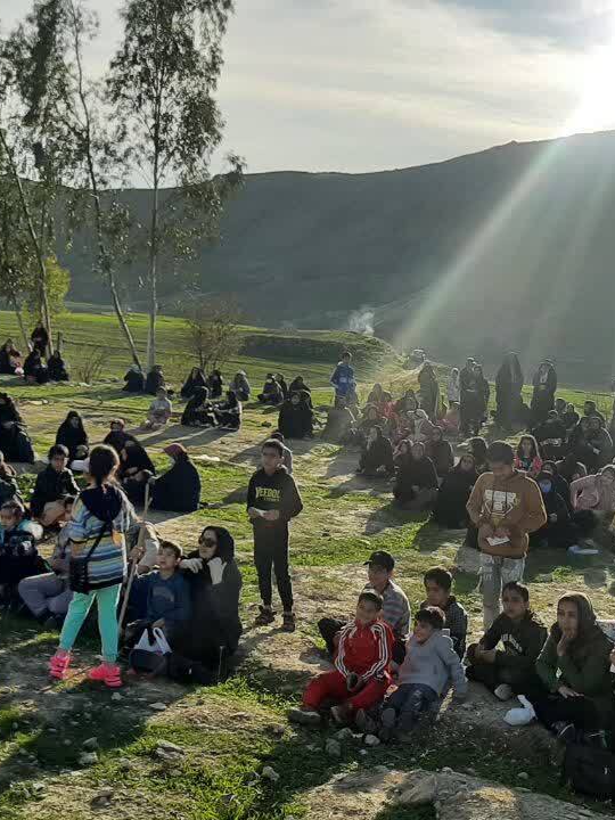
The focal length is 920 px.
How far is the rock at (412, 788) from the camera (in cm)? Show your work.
Opposite edges: (395, 788), (436, 788)
Physical span ≈ 29.6 cm
Span in pixels = 436 − 395 = 41 px
Depth = focal length × physical span ÷ span in pixels = 920 × 29.6 ÷ 41 = 664.2 cm
